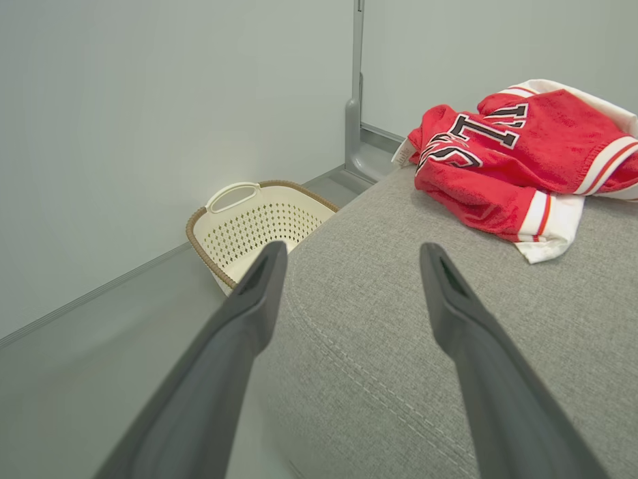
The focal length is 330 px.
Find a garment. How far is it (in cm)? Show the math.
Location: (511, 159)
Opposite edges: (448, 209), (623, 109)
Size in pixels = √((623 − 448)² + (209 − 109)²) = 202 px
Real size ≈ 17.0 cm
Distance = focal length × real size / size in pixels = 330 × 17.0 / 202 = 27.8 cm
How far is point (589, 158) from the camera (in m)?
0.256
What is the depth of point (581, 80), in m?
0.670
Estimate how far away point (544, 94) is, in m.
0.275
